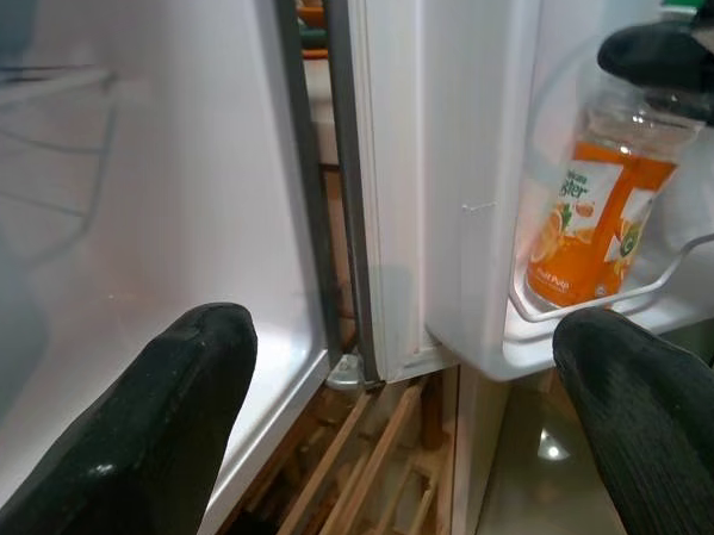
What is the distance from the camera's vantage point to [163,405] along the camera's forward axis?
64 mm

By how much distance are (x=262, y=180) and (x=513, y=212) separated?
14.6cm

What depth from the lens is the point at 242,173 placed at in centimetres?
28.8

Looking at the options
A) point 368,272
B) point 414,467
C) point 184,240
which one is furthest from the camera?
point 414,467

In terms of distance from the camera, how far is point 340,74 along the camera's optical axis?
0.767 feet

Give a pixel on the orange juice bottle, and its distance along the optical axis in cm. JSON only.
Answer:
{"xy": [587, 221], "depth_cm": 26.2}

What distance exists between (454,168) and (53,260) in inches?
12.14

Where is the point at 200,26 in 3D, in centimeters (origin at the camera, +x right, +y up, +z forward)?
(-7.9, 12.2, 24.8)

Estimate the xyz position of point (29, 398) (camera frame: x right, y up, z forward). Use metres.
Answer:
(-0.218, -0.087, 0.326)

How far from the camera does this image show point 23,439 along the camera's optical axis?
0.296 metres

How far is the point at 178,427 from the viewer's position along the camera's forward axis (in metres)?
0.066

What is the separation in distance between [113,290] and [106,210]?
2.74 inches

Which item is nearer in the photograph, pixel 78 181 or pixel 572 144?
pixel 572 144

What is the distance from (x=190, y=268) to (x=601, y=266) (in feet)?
0.895

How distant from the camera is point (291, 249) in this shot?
306mm

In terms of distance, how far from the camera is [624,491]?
0.251 feet

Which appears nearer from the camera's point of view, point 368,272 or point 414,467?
point 368,272

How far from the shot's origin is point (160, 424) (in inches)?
2.44
